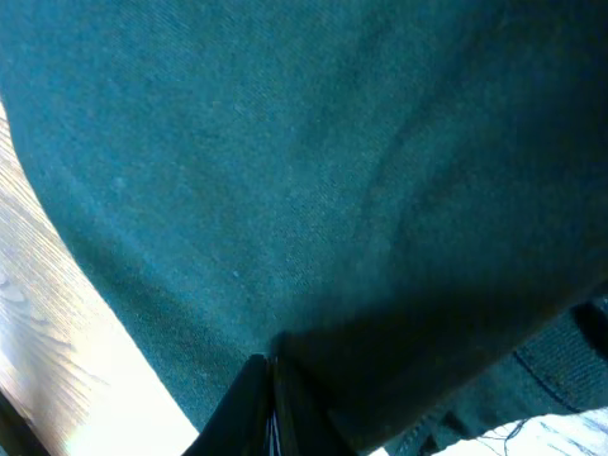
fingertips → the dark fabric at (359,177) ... 6 cm.
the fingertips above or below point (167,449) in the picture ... Above.
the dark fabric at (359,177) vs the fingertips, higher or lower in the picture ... Higher.
